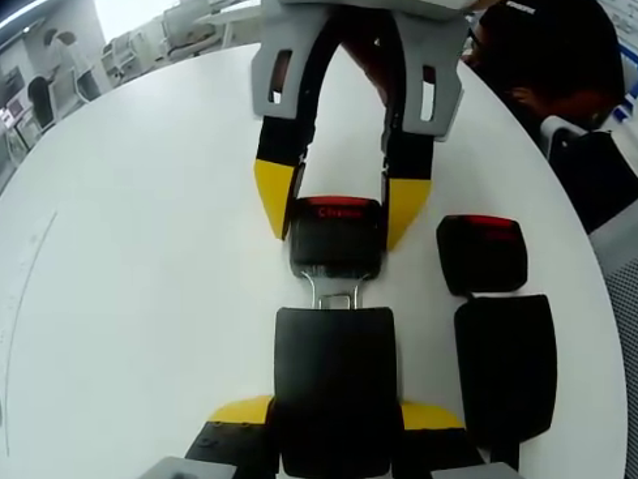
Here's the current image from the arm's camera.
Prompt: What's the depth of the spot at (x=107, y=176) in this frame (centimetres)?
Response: 23.1

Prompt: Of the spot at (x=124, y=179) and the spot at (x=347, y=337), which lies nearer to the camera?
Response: spot at (x=347, y=337)

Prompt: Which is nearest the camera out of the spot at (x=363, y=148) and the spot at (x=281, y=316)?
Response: spot at (x=281, y=316)

